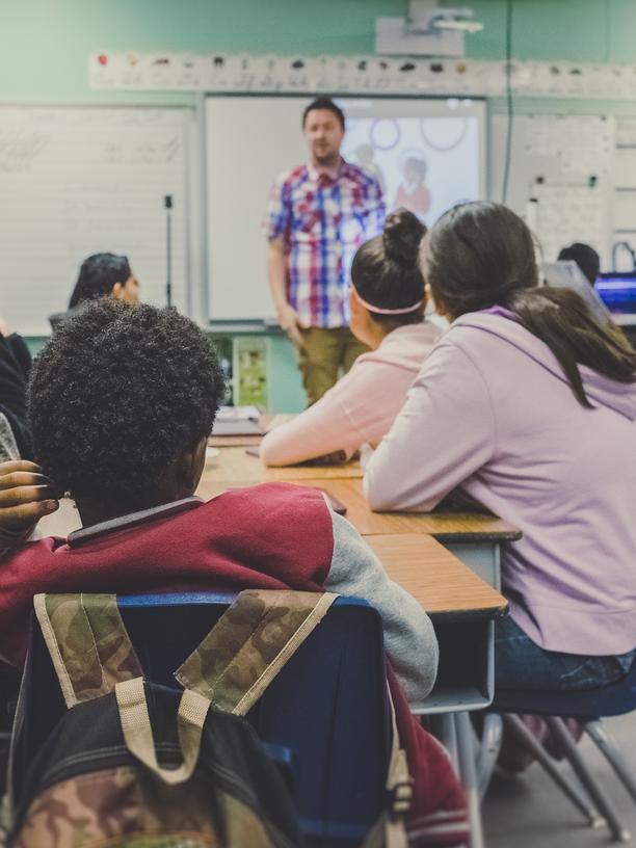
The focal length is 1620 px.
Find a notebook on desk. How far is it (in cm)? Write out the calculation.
Pixel: (238, 421)
Edge pixels: (214, 422), (260, 421)
Apparent span = sqrt((260 - 214)^2 + (422 - 421)^2) = 46 px
Actual span ≈ 12.1 cm
Distance = focal length * actual span / apparent span = 1620 * 12.1 / 46 = 426.1 cm
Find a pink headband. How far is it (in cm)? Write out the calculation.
Pixel: (383, 310)
Edge pixels: (358, 301), (419, 308)
Apparent span = sqrt((419 - 358)^2 + (308 - 301)^2) = 61 px
Actual span ≈ 13.9 cm
Distance = focal length * actual span / apparent span = 1620 * 13.9 / 61 = 369.1 cm
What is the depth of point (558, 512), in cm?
303.9
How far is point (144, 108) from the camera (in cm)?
618.3
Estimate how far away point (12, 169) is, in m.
6.146
